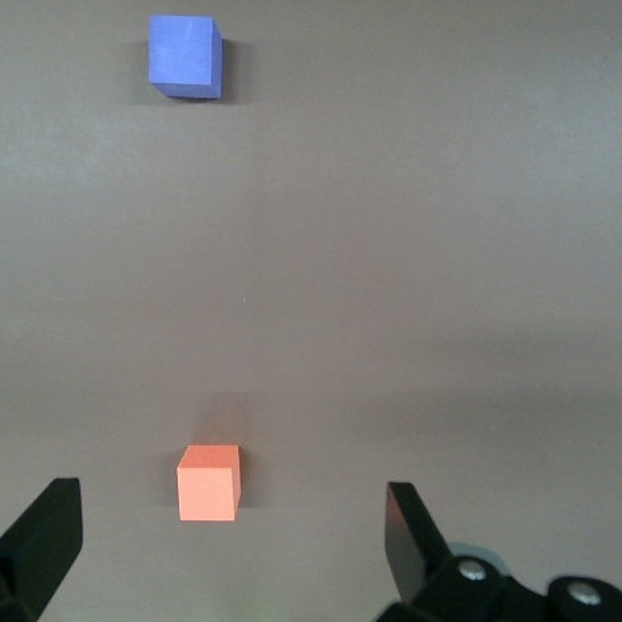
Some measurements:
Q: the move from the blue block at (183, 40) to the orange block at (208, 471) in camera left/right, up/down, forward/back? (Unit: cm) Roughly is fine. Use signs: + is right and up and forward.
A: [1, -43, 8]
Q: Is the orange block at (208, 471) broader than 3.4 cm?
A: Yep.
